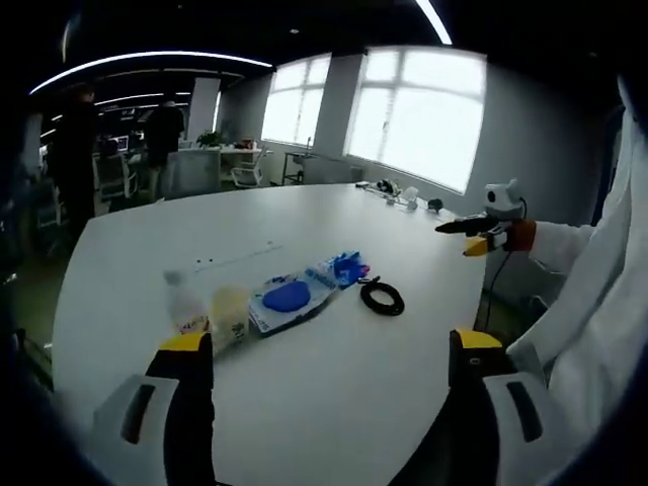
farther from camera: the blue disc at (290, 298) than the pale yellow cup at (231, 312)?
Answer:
yes
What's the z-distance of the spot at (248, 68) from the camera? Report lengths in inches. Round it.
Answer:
139 in
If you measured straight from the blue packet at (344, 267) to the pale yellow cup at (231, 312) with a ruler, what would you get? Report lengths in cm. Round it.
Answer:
34 cm
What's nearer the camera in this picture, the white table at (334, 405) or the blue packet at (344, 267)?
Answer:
the white table
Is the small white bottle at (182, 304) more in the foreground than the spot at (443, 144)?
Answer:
yes
